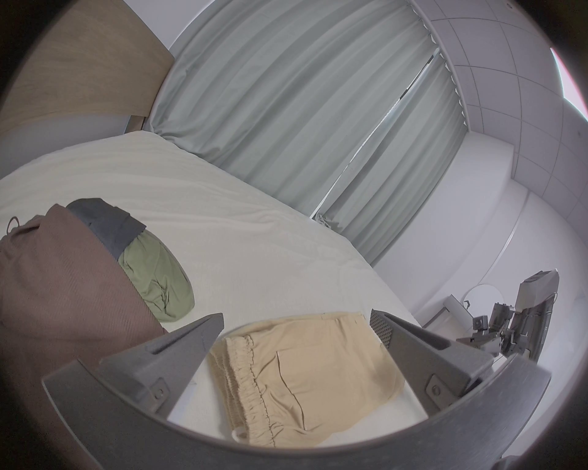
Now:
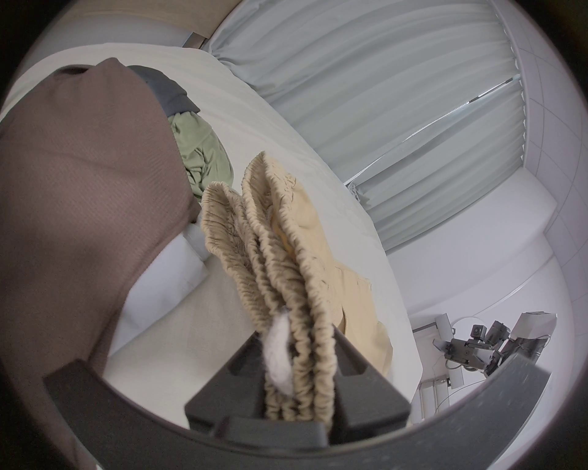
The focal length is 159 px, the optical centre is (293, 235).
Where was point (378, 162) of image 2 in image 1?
[335, 187]
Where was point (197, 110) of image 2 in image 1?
[144, 227]
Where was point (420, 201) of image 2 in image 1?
[386, 206]
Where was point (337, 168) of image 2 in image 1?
[300, 205]
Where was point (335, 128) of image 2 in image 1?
[286, 171]
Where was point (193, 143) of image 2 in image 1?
[147, 276]
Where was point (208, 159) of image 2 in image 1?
[164, 286]
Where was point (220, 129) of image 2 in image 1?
[171, 230]
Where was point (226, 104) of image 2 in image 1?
[173, 194]
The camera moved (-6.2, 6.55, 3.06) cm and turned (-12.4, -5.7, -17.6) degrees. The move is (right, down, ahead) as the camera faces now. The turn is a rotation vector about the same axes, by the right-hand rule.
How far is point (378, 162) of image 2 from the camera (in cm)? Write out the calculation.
In image 1: (335, 187)
Lens distortion: too large to triangulate
Depth ≈ 113.9 cm
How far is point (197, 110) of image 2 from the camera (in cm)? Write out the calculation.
In image 1: (144, 227)
Lens distortion: too large to triangulate
Depth ≈ 18.6 cm
